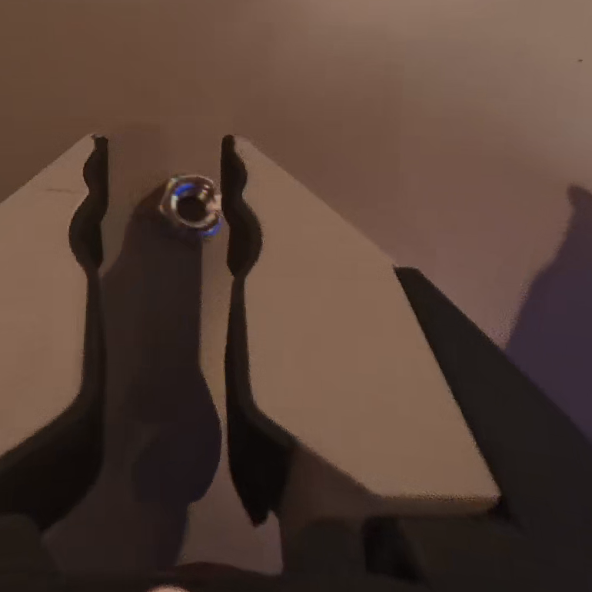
farther object (pixel (481, 370) | pixel (507, 229)) = pixel (507, 229)
pixel (64, 167) to pixel (481, 370) dist = 0.08 meters
pixel (380, 151) camera range = 0.19 meters
pixel (64, 167) range from camera = 0.11 meters
Euclidean distance pixel (187, 291) to pixel (380, 151) = 0.07 meters
pixel (320, 188)–pixel (507, 229) distance = 0.06 meters
depth of pixel (320, 188) = 0.18 meters
pixel (187, 291) distance from lens = 0.16 meters
